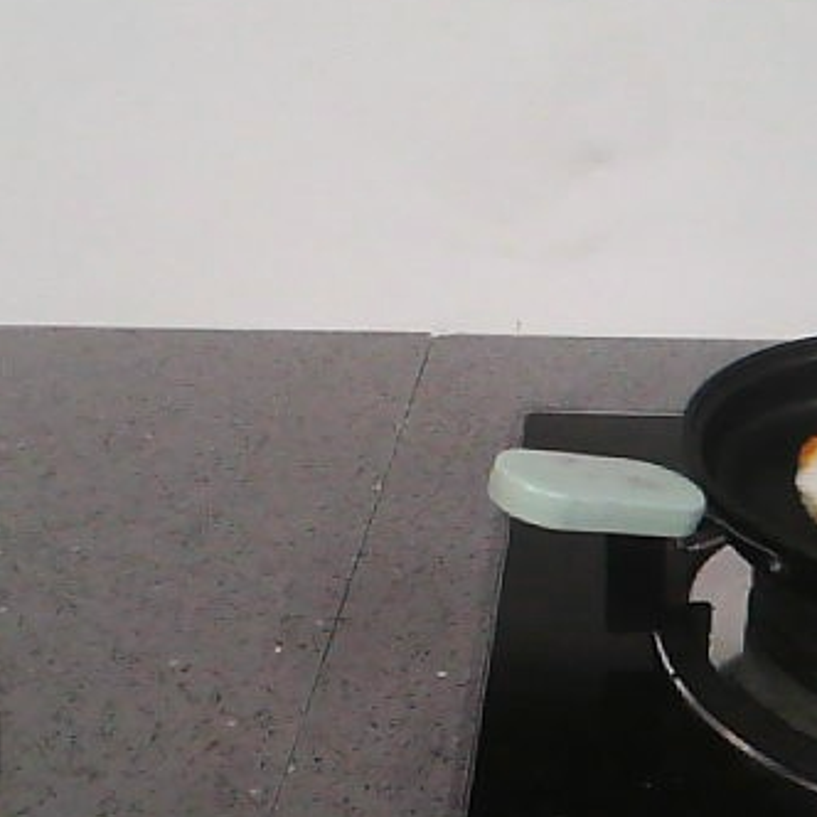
Prompt: Need the pale green handle located at [554, 488]'s length.
A. 0.062 metres B. 0.129 metres
Response: A.

Prompt: Please report the distance between the lens and the pale green handle located at [554, 488].
A. 0.157 metres B. 0.315 metres C. 0.078 metres
Response: B.

